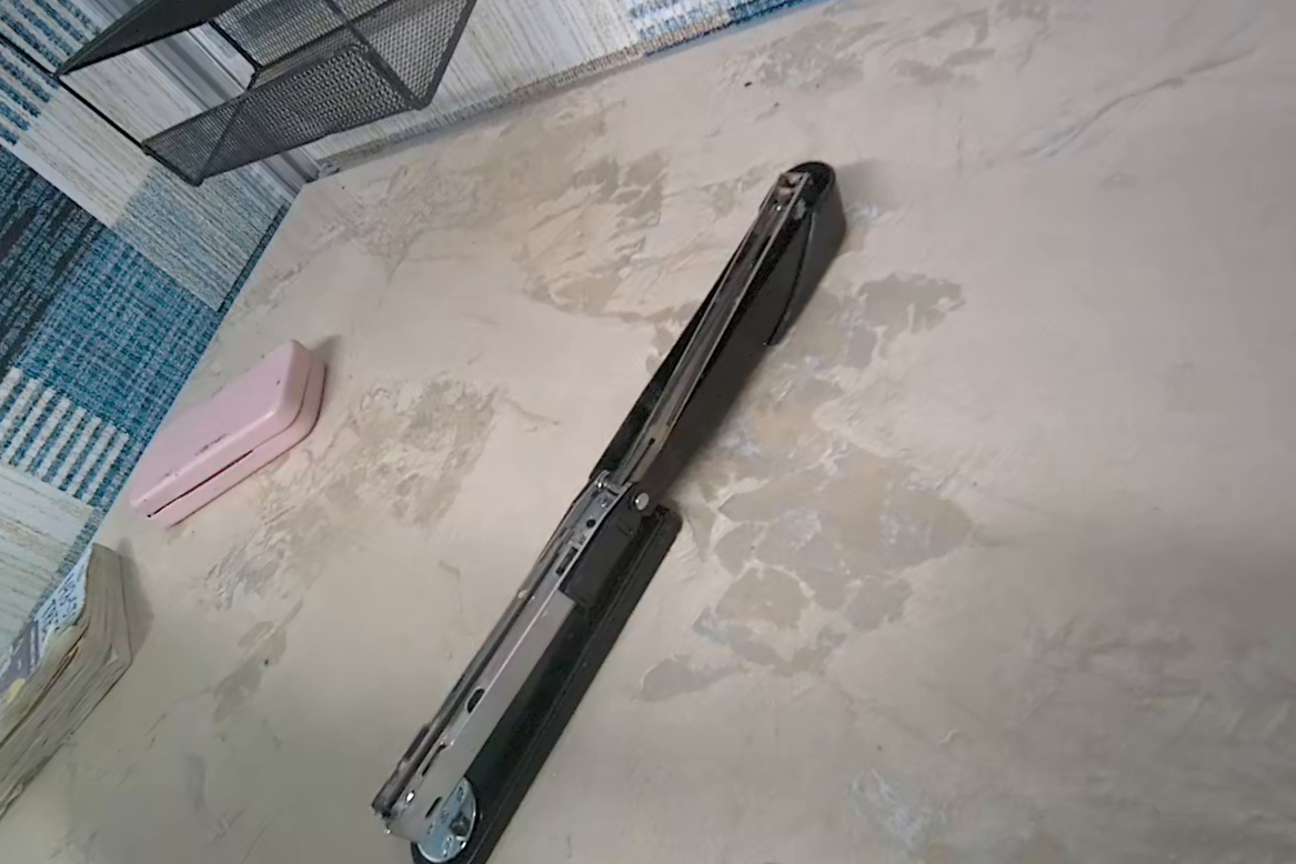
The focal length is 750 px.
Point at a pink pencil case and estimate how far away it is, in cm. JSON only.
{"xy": [233, 433], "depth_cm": 48.0}
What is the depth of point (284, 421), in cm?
47.2
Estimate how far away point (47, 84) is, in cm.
63.3
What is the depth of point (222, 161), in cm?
57.0
